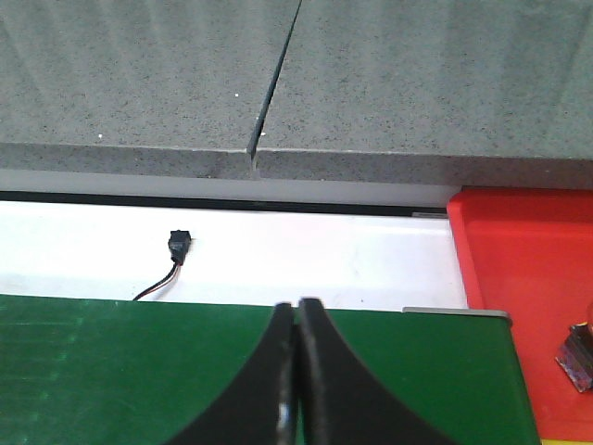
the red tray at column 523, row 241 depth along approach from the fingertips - 0.35 m
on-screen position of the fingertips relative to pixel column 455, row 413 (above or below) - above
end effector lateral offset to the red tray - 0.24 m to the right
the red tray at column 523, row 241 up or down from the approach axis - down
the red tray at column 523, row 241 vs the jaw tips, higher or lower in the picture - higher
